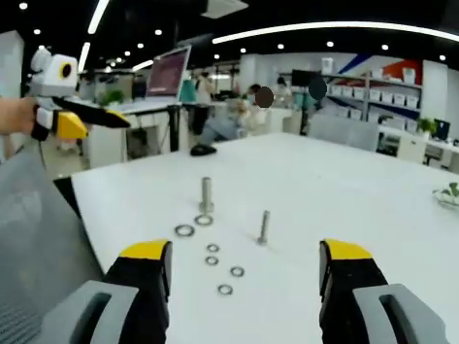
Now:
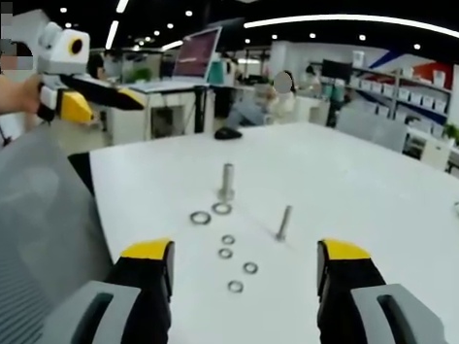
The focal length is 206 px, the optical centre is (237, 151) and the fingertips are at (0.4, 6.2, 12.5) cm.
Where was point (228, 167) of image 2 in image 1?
[206, 181]
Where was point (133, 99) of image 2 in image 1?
[121, 119]
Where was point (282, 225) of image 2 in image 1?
[263, 230]
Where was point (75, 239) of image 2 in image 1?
[65, 259]
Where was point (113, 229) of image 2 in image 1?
[101, 246]
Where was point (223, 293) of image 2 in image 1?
[214, 296]
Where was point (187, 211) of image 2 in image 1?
[171, 225]
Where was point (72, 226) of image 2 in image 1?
[62, 247]
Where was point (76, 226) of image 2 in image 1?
[65, 247]
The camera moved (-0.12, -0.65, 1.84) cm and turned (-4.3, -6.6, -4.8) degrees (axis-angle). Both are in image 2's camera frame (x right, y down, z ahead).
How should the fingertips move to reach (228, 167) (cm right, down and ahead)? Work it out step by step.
Same point in image 1: (206, 181)
Lens distortion: small
With the camera's turn undone = (206, 181) rotated by (4.3, 6.6, 4.8) degrees = (228, 163)
Shift in y = 163 - 167 = -4 px, too small to triangulate
Depth ~ 35.7 cm
Right of the camera = (x - centre x) * depth / focal length = (228 - 237) * 35.7 / 206 = -1.6 cm
Down from the camera = (y - centre y) * depth / focal length = (167 - 151) * 35.7 / 206 = 2.8 cm
Offset = (right, down, depth) - fingertips = (-1.6, 2.8, 35.7) - (0.4, 6.2, 12.5) = (-2.0, -3.4, 23.2) cm
Between the fingers? no
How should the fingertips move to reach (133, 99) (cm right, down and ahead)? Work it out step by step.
Same point in image 1: (121, 119)
Lens distortion: too large to triangulate
Depth ~ 26.3 cm
Right of the camera ~ -15.0 cm
Down from the camera ~ -7.5 cm
Offset = (right, down, depth) - fingertips = (-15.0, -7.5, 26.3) - (0.4, 6.2, 12.5) = (-15.4, -13.7, 13.8) cm
Between the fingers? no
